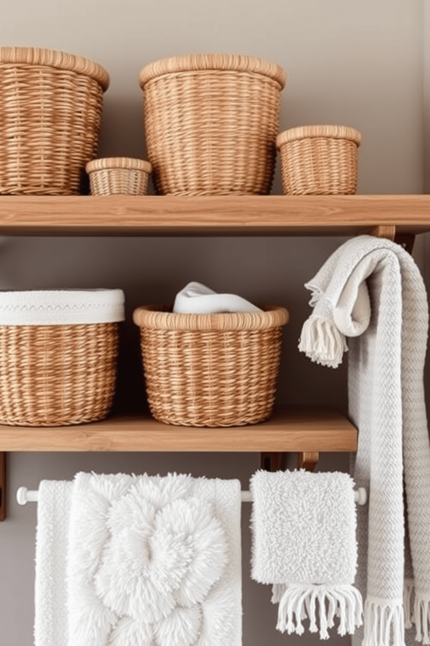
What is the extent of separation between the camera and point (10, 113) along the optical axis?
40.6 inches

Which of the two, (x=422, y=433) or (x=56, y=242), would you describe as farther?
(x=56, y=242)

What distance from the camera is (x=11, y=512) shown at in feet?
4.24

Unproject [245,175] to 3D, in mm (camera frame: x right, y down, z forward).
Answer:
(47, -222, 1062)

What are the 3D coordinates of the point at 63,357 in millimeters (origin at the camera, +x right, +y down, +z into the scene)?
(-228, 51, 1063)

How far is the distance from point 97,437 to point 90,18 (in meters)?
0.76

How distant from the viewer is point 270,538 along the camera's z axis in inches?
38.8

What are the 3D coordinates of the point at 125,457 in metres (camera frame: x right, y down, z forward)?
(-0.16, 0.25, 1.29)

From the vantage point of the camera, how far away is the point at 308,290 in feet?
4.22

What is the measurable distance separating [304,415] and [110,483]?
0.35 meters

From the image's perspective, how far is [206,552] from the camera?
3.22 feet

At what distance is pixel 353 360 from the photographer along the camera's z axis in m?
1.16

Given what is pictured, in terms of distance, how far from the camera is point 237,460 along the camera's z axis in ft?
4.24

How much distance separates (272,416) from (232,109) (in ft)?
1.61

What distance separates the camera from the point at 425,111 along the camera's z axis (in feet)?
4.19

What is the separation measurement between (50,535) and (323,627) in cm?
41

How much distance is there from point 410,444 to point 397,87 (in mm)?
651

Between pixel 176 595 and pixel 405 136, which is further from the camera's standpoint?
pixel 405 136

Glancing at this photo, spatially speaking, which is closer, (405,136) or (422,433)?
(422,433)

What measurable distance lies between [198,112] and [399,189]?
0.44 m

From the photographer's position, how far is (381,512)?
101 centimetres
